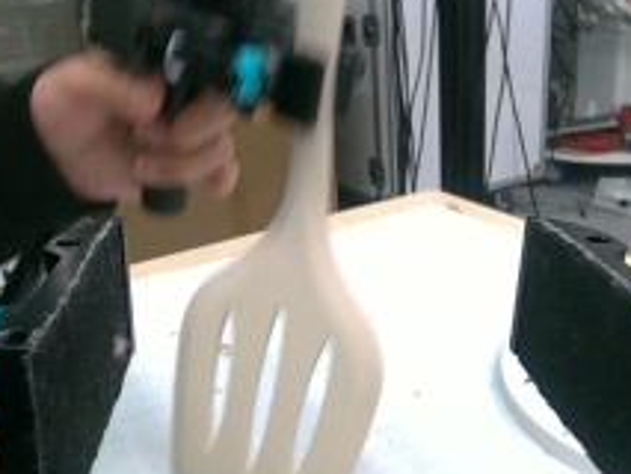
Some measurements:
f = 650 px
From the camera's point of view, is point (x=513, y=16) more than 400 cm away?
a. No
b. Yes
a. No
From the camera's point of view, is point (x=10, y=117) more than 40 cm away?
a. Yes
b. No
b. No
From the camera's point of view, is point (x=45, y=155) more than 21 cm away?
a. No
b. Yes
b. Yes
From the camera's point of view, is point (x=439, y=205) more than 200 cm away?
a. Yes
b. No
b. No
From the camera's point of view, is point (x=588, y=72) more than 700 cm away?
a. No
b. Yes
a. No
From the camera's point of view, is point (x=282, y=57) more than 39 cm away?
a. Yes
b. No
b. No
